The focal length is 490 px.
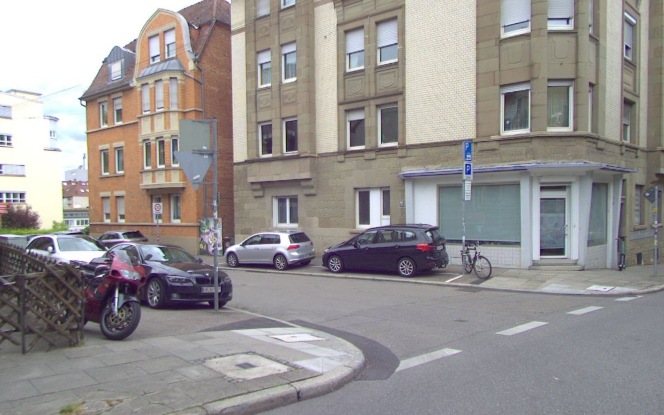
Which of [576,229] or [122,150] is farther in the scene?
[122,150]

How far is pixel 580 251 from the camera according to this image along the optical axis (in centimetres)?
1757

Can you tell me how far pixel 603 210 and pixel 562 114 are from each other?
3.98 m

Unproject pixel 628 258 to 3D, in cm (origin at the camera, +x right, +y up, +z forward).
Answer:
(1073, -180, 1919)

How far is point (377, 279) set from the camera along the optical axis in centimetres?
1636

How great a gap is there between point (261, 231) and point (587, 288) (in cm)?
1146

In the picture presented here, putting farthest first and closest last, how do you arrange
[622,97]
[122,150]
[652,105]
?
[122,150] > [652,105] > [622,97]

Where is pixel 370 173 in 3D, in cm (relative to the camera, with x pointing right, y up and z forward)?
(154, 133, 2069)

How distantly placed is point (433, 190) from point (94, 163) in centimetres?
2431

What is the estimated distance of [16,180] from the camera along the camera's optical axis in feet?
202

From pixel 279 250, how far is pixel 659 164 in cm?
1668

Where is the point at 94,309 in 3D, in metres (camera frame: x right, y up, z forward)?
(-3.29, -1.36, 6.47)

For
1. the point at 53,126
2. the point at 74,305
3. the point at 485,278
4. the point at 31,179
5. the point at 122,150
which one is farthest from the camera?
the point at 53,126

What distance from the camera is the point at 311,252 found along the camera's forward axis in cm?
1962

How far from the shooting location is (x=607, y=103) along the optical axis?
18544mm

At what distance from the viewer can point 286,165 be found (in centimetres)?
2252

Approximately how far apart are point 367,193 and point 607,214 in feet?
29.1

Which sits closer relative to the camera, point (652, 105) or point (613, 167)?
point (613, 167)

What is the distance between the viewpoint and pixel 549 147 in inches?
676

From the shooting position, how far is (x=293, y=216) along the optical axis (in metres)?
23.4

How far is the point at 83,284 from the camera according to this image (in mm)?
7054

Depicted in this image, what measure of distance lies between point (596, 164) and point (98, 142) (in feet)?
94.8

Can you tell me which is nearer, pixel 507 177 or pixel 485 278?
pixel 485 278
